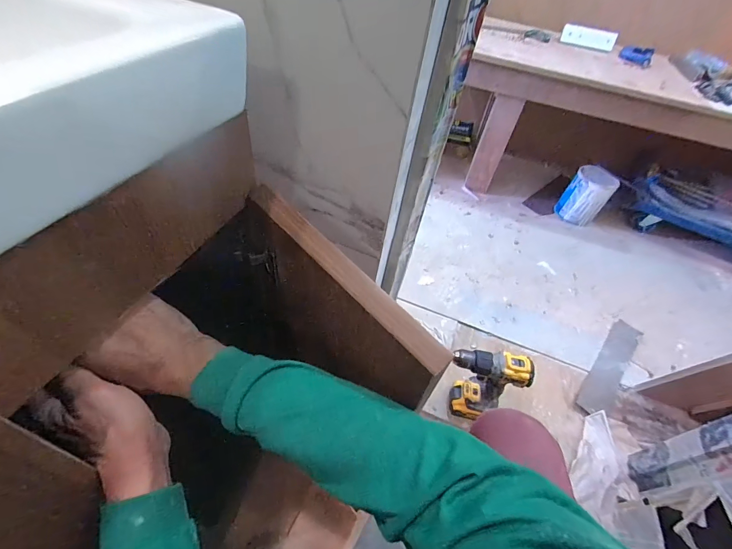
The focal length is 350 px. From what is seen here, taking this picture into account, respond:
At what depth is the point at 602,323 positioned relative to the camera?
3.748 ft

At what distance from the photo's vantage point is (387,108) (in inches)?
14.50

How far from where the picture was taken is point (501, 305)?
1.195 meters

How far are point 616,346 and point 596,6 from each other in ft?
4.199

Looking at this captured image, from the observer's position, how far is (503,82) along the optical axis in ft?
4.208

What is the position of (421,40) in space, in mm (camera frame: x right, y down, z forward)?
(50, -210, 311)

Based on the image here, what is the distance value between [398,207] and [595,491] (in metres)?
0.886

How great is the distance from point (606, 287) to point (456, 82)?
1202 millimetres

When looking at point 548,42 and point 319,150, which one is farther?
point 548,42

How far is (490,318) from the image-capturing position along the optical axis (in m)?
1.149

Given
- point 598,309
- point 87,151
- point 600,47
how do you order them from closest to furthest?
1. point 87,151
2. point 598,309
3. point 600,47

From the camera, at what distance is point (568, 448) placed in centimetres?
90.5

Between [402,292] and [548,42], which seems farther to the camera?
[548,42]

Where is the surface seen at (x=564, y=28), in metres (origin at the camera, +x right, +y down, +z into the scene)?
(0.798, -0.986, 1.390)

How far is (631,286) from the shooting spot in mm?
1268

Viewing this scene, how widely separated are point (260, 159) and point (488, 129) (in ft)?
4.216

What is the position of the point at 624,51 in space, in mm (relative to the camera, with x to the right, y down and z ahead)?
(1116, -962, 1496)

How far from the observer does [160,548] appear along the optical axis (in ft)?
0.905

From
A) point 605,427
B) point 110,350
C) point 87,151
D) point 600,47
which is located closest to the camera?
point 87,151

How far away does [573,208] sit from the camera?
59.67 inches

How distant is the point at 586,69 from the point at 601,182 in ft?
1.611

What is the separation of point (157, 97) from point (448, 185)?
4.936ft

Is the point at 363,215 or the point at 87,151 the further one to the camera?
the point at 363,215
